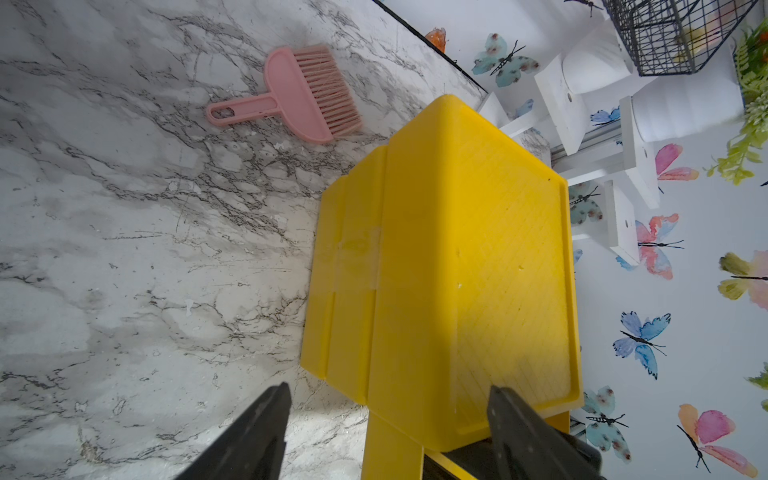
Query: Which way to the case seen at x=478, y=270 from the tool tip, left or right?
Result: right
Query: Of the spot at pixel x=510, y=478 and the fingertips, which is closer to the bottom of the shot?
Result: the spot at pixel x=510, y=478
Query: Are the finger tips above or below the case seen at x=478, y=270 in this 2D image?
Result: below
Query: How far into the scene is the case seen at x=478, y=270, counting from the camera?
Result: 17.2 cm
